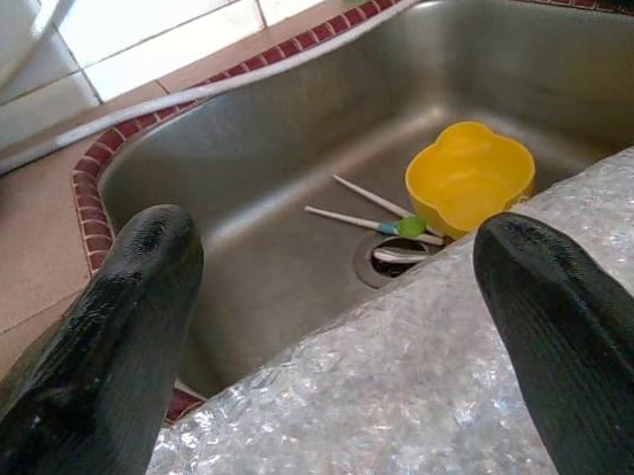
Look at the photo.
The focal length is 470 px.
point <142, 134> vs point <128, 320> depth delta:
330 mm
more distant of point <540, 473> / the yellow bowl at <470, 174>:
the yellow bowl at <470, 174>
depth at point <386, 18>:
456 mm
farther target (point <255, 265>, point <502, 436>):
point <255, 265>
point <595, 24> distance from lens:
372 mm
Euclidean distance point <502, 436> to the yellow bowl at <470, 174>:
339 mm
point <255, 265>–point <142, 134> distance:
159 mm
